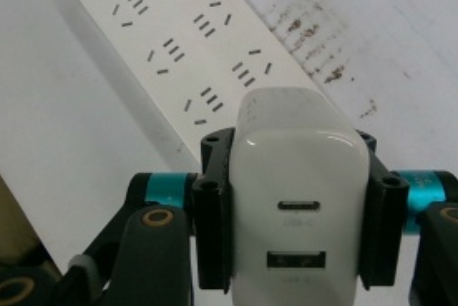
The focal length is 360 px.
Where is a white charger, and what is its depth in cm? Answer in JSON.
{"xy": [299, 153], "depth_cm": 7.6}
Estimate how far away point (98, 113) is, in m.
0.265
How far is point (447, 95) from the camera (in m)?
0.236
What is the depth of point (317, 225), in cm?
8.0
